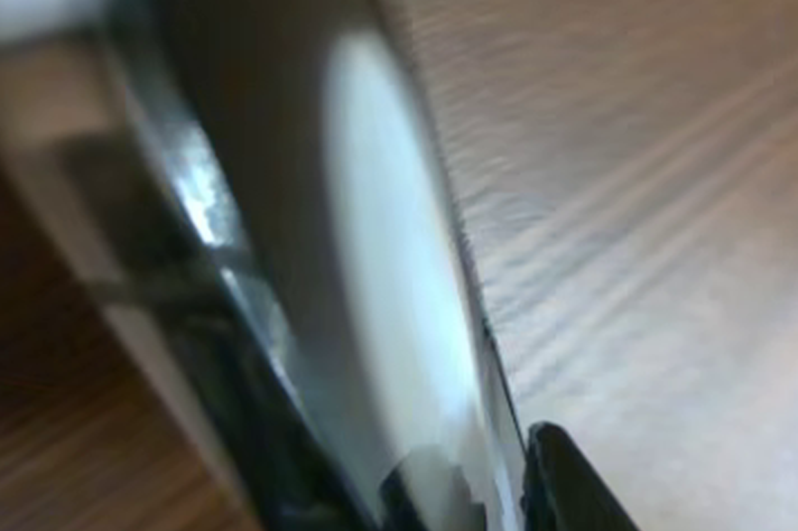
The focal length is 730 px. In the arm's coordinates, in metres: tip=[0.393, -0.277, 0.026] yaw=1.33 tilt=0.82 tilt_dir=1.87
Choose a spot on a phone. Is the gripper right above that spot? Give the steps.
Phone: pixel (187, 77)
Where the gripper would land: (317, 384)
Gap right in the picture: about -0.030 m
Gap up in the picture: about 0.049 m
Picture right, in the arm's axes = (cos(yaw), sin(yaw)) = (cos(1.33), sin(1.33)) = (0.238, 0.971)
Picture up, in the arm's axes = (-sin(yaw), cos(yaw)) = (-0.971, 0.238)
Move = gap right * picture right + gap up * picture up = -0.030 * (0.238, 0.971) + 0.049 * (-0.971, 0.238) = (-0.055, -0.017) m
New position = tip + move = (0.393, -0.277) + (-0.055, -0.017) = (0.338, -0.294) m
Length of the move = sqrt((-0.055)^2 + (-0.017)^2) = 0.058 m
Lined up (within 0.02 m)? 0.058 >= 0.02, so no
